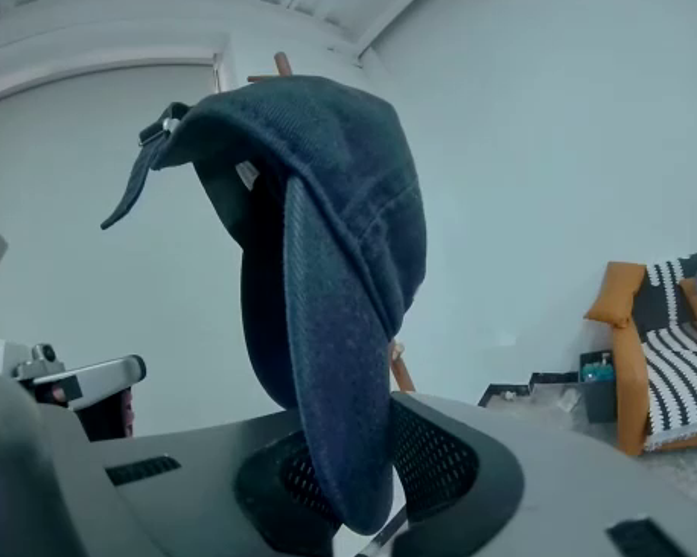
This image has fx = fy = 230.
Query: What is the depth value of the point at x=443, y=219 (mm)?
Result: 1280 mm
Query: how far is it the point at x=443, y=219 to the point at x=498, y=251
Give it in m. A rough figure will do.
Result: 0.38 m
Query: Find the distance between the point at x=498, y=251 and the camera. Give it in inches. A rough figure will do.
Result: 43 in
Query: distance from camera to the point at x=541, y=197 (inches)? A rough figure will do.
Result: 33 in
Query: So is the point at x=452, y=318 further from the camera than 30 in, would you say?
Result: yep
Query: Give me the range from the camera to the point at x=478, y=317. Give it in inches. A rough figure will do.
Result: 50 in
